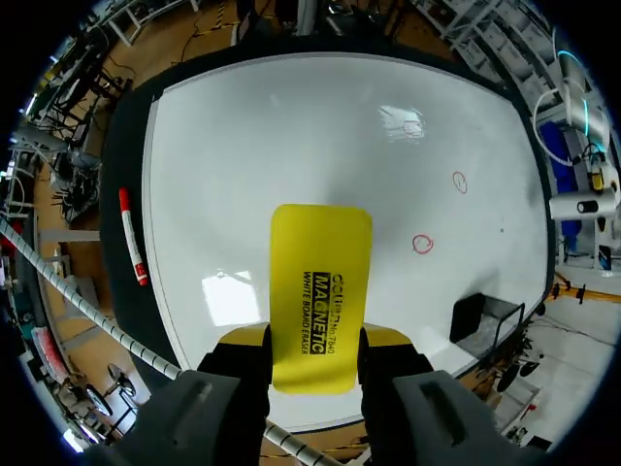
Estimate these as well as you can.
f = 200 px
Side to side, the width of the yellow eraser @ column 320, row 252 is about 1.8in.
